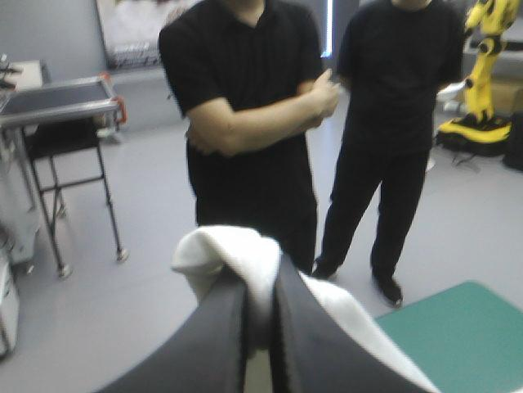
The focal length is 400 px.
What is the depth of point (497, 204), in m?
3.10
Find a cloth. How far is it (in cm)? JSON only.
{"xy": [253, 255], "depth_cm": 10.1}
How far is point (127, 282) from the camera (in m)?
2.56
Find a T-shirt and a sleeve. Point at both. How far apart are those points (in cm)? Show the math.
T-shirt: pixel (398, 53), depth ≈ 148.6 cm
Sleeve: pixel (311, 65), depth ≈ 105.2 cm
Offset in the image plane ≈ 40.6 cm
Depth offset = 148.6 - 105.2 = 43.4 cm
Total distance = √(offset in the image plane² + depth offset²) = √(40.6² + 43.4²) = 59.4 cm
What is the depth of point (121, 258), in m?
2.80
